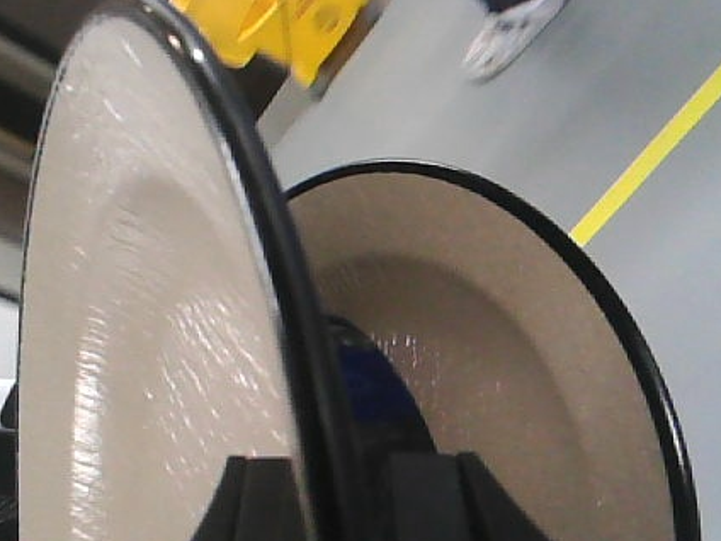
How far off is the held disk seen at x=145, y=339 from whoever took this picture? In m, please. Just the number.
0.207
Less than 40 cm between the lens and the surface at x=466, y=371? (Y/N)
Y
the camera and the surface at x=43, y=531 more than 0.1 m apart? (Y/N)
Y
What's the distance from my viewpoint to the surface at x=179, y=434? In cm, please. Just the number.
19.7
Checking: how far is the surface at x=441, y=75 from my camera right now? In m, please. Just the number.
2.525
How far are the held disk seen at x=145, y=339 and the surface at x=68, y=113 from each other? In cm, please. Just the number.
5.6
